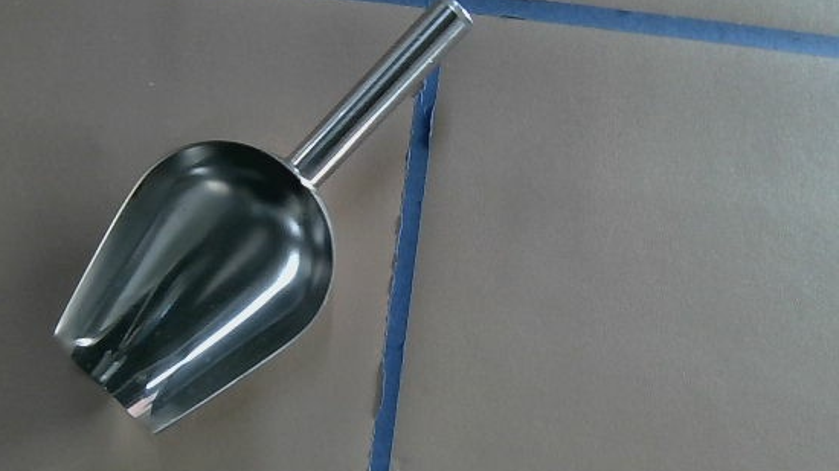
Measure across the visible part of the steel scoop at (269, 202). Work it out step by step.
Real size ≈ 23.5 cm
Opposite edges: (100, 384), (457, 3)
Size in the image = √((457 - 100)² + (384 - 3)²) = 522 px
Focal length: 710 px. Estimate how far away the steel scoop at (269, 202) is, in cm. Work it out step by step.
Depth = focal length · real size / size in the image = 710 · 23.5 / 522 = 32.0 cm
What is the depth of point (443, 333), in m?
0.350
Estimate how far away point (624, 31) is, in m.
0.340
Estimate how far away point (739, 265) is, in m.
0.346
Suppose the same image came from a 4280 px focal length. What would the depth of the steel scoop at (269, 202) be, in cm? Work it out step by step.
Depth = focal length · real size / size in the image = 4280 · 23.5 / 522 = 192.7 cm
